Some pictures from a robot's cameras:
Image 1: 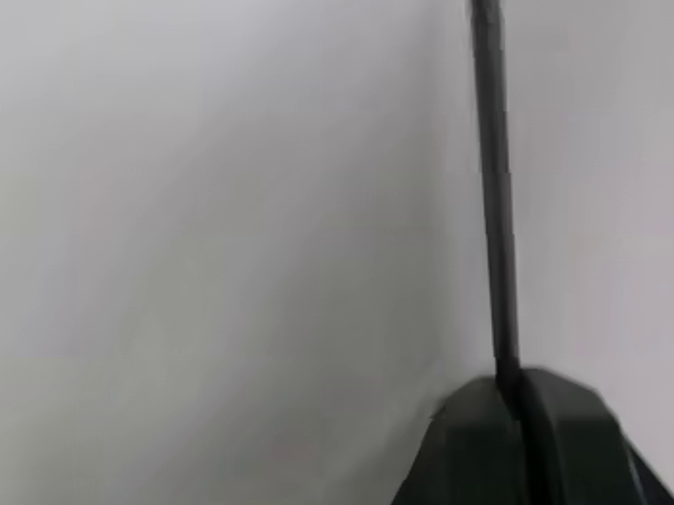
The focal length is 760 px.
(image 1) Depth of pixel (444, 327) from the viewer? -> ~4.4 inches
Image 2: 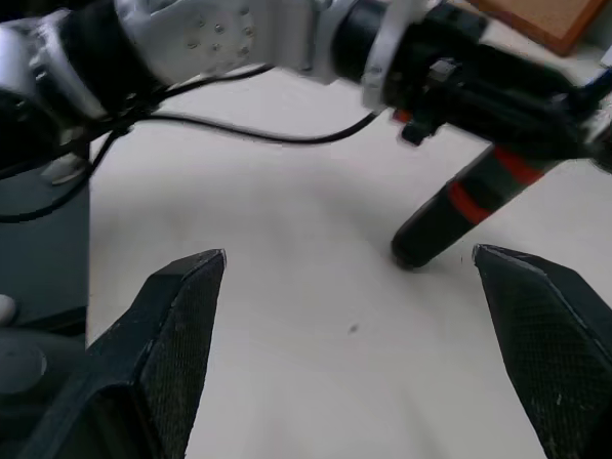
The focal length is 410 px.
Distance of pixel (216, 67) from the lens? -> ~9.3 inches
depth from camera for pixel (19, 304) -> ~41.9 inches
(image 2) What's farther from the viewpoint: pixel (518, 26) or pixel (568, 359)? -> Pixel (518, 26)
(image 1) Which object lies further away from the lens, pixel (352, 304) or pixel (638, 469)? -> Pixel (352, 304)
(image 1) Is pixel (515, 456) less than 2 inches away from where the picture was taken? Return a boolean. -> False
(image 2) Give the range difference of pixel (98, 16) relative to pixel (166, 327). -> ~6.0 inches
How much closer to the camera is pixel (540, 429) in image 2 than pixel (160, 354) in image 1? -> 1.3 inches
